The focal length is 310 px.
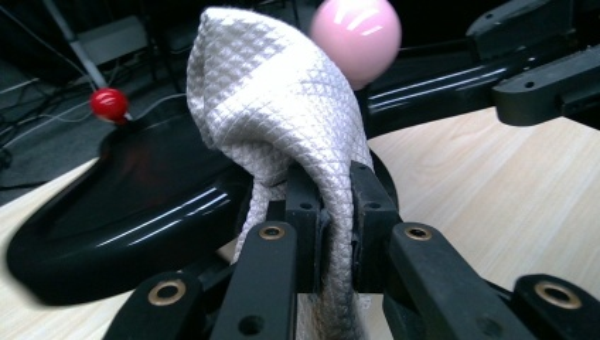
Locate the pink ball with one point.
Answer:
[355, 36]

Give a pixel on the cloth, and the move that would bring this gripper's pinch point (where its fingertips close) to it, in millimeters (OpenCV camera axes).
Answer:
(283,121), offset (-15, -20, -27)

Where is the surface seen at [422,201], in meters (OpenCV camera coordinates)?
(0.145, 0.038, 0.359)

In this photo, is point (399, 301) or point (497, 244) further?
point (497, 244)

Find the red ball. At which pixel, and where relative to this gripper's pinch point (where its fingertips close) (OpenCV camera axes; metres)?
[109,104], offset (-0.186, -0.068, 0.170)

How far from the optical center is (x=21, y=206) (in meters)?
0.402

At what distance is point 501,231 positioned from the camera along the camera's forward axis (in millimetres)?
326

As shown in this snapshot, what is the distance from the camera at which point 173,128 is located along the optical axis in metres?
0.300

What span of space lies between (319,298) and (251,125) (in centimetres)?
5.3

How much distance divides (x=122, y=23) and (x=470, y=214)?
1.642m

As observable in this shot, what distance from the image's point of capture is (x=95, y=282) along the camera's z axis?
94 millimetres

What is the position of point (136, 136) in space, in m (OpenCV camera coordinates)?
(-0.157, -0.032, 0.296)

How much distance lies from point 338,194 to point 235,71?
47 mm

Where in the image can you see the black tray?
(128,213)

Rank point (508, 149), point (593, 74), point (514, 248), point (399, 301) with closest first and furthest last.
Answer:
1. point (399, 301)
2. point (593, 74)
3. point (514, 248)
4. point (508, 149)

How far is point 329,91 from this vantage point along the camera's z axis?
9.3 centimetres

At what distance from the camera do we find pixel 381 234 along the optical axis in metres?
0.077

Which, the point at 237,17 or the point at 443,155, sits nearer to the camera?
the point at 237,17

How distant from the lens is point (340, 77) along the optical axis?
0.096 metres

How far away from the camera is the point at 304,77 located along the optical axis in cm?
8.9

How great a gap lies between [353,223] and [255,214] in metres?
0.031
